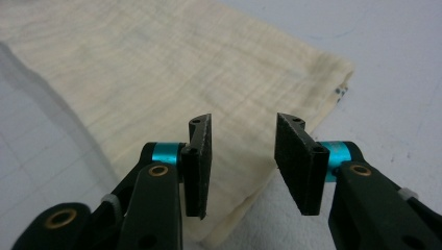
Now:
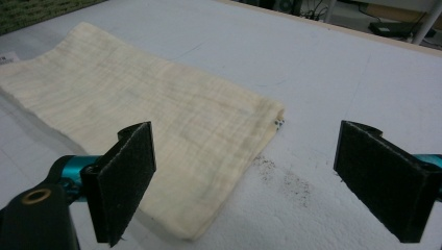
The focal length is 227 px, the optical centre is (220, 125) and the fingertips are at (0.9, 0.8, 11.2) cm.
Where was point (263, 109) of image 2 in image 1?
[322, 71]
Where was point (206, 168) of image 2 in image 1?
[233, 143]
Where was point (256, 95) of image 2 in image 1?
[312, 50]
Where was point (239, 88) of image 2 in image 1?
[287, 38]
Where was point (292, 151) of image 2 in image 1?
[357, 134]
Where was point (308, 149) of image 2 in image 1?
[380, 133]
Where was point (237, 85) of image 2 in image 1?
[285, 35]
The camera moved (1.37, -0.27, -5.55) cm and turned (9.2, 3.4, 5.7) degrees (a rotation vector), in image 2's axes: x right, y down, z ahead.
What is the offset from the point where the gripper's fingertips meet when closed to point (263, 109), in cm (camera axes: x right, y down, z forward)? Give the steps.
In image 1: (322, 71)
Lens distortion: small
With the camera's turn undone = (322, 71) rotated by (-9.2, -3.4, -5.7) degrees = (300, 101)
Shift in x = 300 - 263 = 37 px
Pixels from centre = 300 - 220 = 80 px
Depth = (focal length × move right - pixels from centre × move ahead) / shift = (227 × 1.37 - 80 × (-5.55)) / 37 = (310.99 - (-444)) / 37 = 754.99 / 37 = 20.4 cm
Right of the camera = (x - centre x) × depth / focal length = (263 - 220) × 20.4 / 227 = 3.9 cm
Down from the camera = (y - centre y) × depth / focal length = (109 - 125) × 20.4 / 227 = -1.4 cm
From the fingertips = (right, down, depth) - fingertips = (3.9, -1.4, 20.4) - (0.9, 0.8, 11.2) = (3.0, -2.2, 9.2) cm
If I closed now, would that point be between the fingertips? no
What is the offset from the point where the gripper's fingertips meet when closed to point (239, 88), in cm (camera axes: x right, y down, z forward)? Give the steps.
In image 1: (287, 38)
Lens distortion: small
With the camera's turn undone = (287, 38) rotated by (-9.2, -3.4, -5.7) degrees = (263, 73)
Shift in x = 263 - 239 = 24 px
Pixels from centre = 263 - 220 = 43 px
Depth = (focal length × move right - pixels from centre × move ahead) / shift = (227 × 1.37 - 43 × (-5.55)) / 24 = (310.99 - (-238.65)) / 24 = 549.64 / 24 = 22.9 cm
Right of the camera = (x - centre x) × depth / focal length = (239 - 220) × 22.9 / 227 = 1.9 cm
Down from the camera = (y - centre y) × depth / focal length = (88 - 125) × 22.9 / 227 = -3.7 cm
From the fingertips = (right, down, depth) - fingertips = (1.9, -3.7, 22.9) - (0.9, 0.8, 11.2) = (1.0, -4.5, 11.7) cm
If I closed now, would that point be between the fingertips? no
